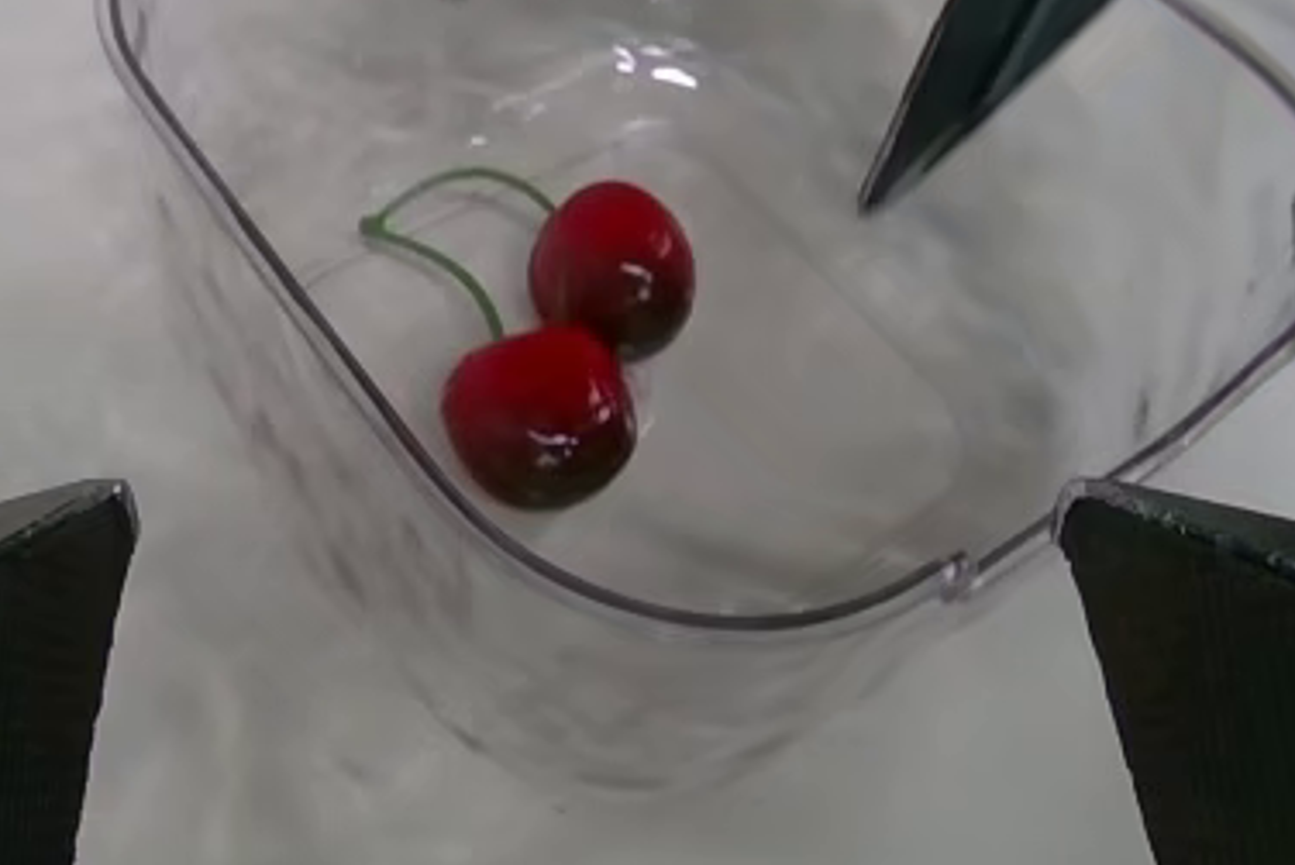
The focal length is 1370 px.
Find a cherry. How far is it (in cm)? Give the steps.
Location: (614, 260)
Endpoints: (540, 231), (691, 300)
Apparent span = √((691 - 540)² + (300 - 231)²) = 166 px
True span ≈ 3.0 cm
Depth = focal length · true span / apparent span = 1370 · 3.0 / 166 = 24.8 cm
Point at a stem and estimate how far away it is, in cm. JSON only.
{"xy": [377, 232], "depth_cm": 26.3}
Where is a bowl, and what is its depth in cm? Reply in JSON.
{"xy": [697, 18], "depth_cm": 30.5}
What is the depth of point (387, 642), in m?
0.21
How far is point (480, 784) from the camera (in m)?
0.20
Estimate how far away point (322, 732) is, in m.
0.21
